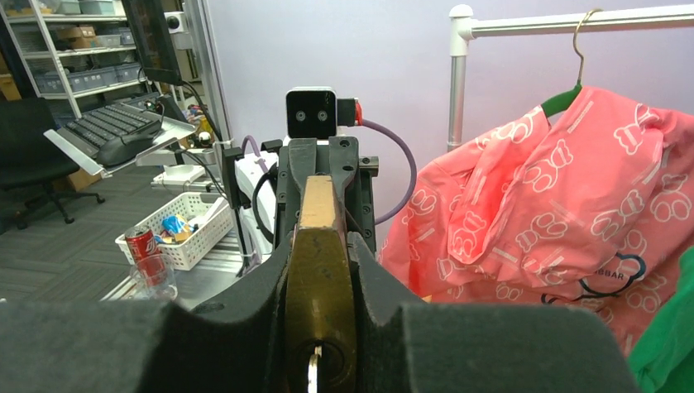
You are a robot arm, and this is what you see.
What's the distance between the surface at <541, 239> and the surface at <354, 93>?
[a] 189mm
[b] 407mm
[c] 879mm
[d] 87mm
[b] 407mm
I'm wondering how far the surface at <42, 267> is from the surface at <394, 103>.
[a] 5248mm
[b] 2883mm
[b] 2883mm
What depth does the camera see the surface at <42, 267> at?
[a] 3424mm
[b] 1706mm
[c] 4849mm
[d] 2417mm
[d] 2417mm
